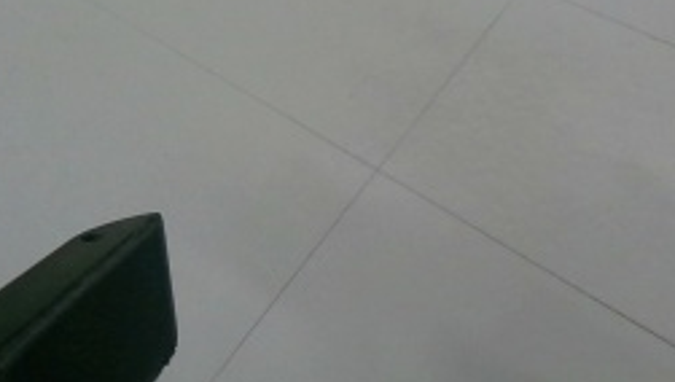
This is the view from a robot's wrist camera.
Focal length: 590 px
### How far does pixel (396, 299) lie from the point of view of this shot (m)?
0.171 metres

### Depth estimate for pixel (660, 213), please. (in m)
0.164 metres

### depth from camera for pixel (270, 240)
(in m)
0.188 metres

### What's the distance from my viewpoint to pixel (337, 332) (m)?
0.171 metres

